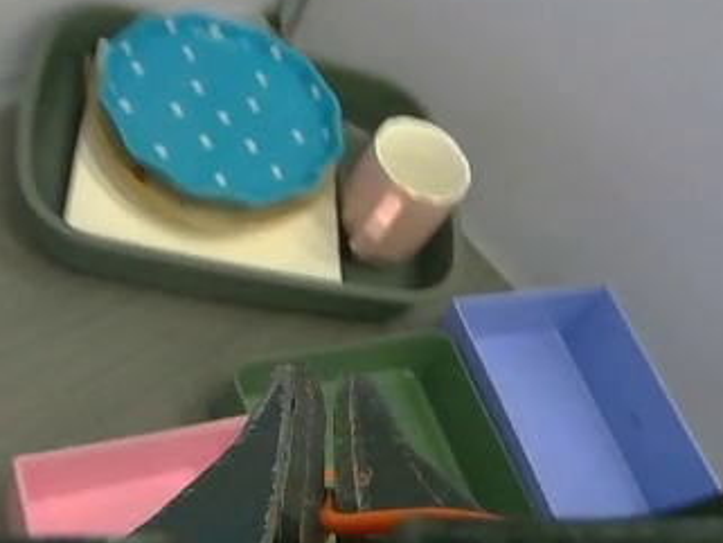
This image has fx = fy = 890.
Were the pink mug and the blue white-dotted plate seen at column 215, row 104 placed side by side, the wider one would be the blue white-dotted plate.
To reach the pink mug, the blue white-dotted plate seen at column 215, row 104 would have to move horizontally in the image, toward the right.
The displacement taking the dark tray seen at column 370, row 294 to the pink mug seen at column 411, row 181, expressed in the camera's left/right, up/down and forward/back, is 0.034 meters right, 0.090 meters up and 0.048 meters forward.
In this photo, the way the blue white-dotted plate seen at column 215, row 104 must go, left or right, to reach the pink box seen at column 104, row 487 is left.
